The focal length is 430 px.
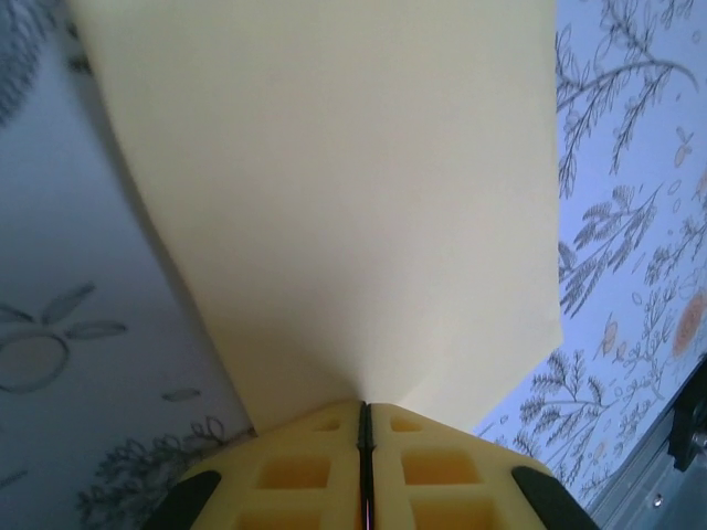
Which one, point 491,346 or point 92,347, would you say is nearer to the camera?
point 92,347

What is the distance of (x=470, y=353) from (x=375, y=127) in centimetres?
6.6

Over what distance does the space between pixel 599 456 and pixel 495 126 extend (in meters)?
0.185

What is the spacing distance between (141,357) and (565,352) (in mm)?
137

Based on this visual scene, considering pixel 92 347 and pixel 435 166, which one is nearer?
pixel 92 347

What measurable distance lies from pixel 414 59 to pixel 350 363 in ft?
0.197

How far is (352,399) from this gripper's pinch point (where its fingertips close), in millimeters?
7

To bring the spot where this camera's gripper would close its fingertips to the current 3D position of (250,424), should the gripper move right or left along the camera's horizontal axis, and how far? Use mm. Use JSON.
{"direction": "left", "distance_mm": 21}

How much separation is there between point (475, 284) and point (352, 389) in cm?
4.0

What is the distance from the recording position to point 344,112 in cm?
7.2

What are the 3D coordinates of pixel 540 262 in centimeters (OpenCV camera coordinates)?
(5.3, -0.1, 12.3)

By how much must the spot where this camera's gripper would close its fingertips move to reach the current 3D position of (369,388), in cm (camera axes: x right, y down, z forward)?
(0.1, -0.8, 0.1)

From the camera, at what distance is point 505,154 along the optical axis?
0.101 m

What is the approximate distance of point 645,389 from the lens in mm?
222

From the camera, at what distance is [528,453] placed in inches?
6.07

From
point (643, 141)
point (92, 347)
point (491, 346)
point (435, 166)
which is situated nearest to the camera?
point (92, 347)

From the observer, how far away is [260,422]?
7.9 centimetres

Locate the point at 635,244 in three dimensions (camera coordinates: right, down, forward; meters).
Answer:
(0.107, -0.008, 0.163)

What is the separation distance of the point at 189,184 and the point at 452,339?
2.87 inches

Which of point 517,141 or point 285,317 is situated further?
point 517,141

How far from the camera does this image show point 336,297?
0.268 feet

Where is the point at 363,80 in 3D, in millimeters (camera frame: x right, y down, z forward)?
(1, -32, 73)

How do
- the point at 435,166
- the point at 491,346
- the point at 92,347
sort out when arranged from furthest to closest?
1. the point at 491,346
2. the point at 435,166
3. the point at 92,347

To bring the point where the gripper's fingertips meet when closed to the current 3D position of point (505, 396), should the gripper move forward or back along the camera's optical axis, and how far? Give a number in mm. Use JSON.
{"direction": "forward", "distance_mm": 39}

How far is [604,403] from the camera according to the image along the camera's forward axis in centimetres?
18.9

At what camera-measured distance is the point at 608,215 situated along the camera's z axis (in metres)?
0.142

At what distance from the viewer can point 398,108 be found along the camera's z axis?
7.9cm
